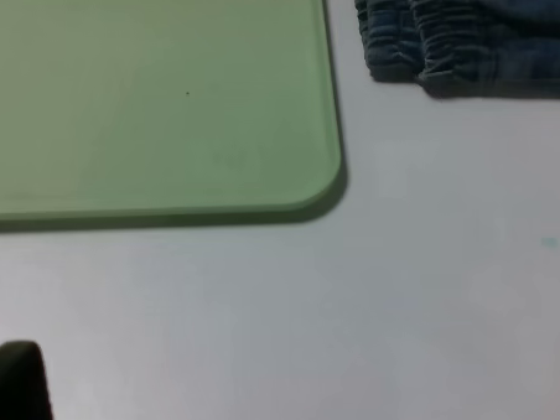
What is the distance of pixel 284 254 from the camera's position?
14.05 inches

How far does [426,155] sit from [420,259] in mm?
63

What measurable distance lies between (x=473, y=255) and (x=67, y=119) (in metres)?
0.217

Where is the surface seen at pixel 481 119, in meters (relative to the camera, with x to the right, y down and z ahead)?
(0.109, -0.049, 0.404)

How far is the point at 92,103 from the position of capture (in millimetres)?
400

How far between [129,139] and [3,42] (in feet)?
0.325

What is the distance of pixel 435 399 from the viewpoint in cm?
31.5

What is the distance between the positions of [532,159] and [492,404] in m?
0.138

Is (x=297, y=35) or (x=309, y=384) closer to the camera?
(x=309, y=384)

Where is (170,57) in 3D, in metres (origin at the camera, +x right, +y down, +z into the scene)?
(-0.061, -0.084, 0.418)

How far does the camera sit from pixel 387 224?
0.367 meters

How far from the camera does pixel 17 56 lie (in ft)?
1.365

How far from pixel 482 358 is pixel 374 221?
8.3 centimetres

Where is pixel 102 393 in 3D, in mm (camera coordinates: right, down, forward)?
(-73, 75, 317)

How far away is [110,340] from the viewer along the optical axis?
0.331 meters

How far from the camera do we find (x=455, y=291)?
0.346m

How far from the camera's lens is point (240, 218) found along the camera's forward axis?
36.8cm

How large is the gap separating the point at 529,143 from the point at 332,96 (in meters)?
0.107

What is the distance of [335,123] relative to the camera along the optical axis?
0.397m
